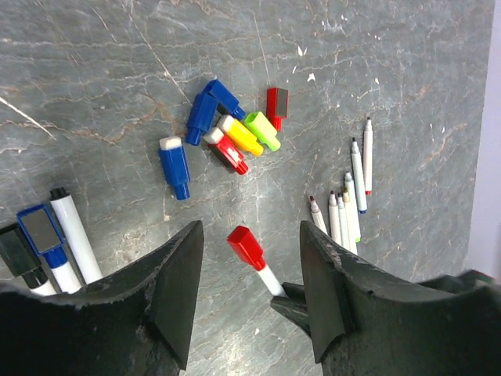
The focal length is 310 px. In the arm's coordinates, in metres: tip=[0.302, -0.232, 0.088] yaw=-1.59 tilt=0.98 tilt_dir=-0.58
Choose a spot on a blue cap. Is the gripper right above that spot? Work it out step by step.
Blue cap: at (204, 107)
Spot straight below the gripper: (179, 207)
Gap right in the picture ≈ 0.012 m
Gap up in the picture ≈ 0.066 m
Picture right, in the arm's axes = (cos(yaw), sin(yaw)) = (cos(-1.59), sin(-1.59)) = (-0.019, -1.000)
Picture up, in the arm's axes = (-sin(yaw), cos(yaw)) = (1.000, -0.019)
Move = gap right · picture right + gap up · picture up = 0.012 · (-0.019, -1.000) + 0.066 · (1.000, -0.019) = (0.066, -0.013) m
Target = tip + move = (0.302, -0.232) + (0.066, -0.013) = (0.368, -0.245) m
Length of the move = √(0.066² + (-0.013)²) = 0.067 m
Lined up (within 0.02 m)? 0.067 ≥ 0.02, so no
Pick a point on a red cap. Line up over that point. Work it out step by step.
Red cap: at (240, 239)
Spot straight below the gripper: (179, 207)
Gap right in the picture ≈ 0.017 m
Gap up in the picture ≈ -0.016 m
Picture right, in the arm's axes = (cos(yaw), sin(yaw)) = (cos(-1.59), sin(-1.59)) = (-0.019, -1.000)
Picture up, in the arm's axes = (-sin(yaw), cos(yaw)) = (1.000, -0.019)
Move = gap right · picture right + gap up · picture up = 0.017 · (-0.019, -1.000) + (-0.016) · (1.000, -0.019) = (-0.016, -0.017) m
Target = tip + move = (0.302, -0.232) + (-0.016, -0.017) = (0.286, -0.249) m
Length of the move = √((-0.016)² + (-0.017)²) = 0.023 m
Lined up before the move (within 0.02 m)? 0.023 ≥ 0.02, so no
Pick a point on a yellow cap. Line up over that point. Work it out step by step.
Yellow cap: at (246, 141)
Spot straight below the gripper: (179, 207)
Gap right in the picture ≈ 0.047 m
Gap up in the picture ≈ 0.045 m
Picture right, in the arm's axes = (cos(yaw), sin(yaw)) = (cos(-1.59), sin(-1.59)) = (-0.019, -1.000)
Picture up, in the arm's axes = (-sin(yaw), cos(yaw)) = (1.000, -0.019)
Move = gap right · picture right + gap up · picture up = 0.047 · (-0.019, -1.000) + 0.045 · (1.000, -0.019) = (0.044, -0.048) m
Target = tip + move = (0.302, -0.232) + (0.044, -0.048) = (0.346, -0.280) m
Length of the move = √(0.044² + (-0.048)²) = 0.065 m
Lined up before the move (within 0.02 m)? 0.065 ≥ 0.02, so no
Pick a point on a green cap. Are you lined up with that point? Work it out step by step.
Green cap: at (256, 121)
Spot straight below the gripper: (179, 207)
Gap right in the picture ≈ 0.055 m
Gap up in the picture ≈ 0.060 m
Picture right, in the arm's axes = (cos(yaw), sin(yaw)) = (cos(-1.59), sin(-1.59)) = (-0.019, -1.000)
Picture up, in the arm's axes = (-sin(yaw), cos(yaw)) = (1.000, -0.019)
Move = gap right · picture right + gap up · picture up = 0.055 · (-0.019, -1.000) + 0.060 · (1.000, -0.019) = (0.059, -0.056) m
Target = tip + move = (0.302, -0.232) + (0.059, -0.056) = (0.361, -0.288) m
Length of the move = √(0.059² + (-0.056)²) = 0.081 m
Lined up (within 0.02 m)? 0.081 ≥ 0.02, so no
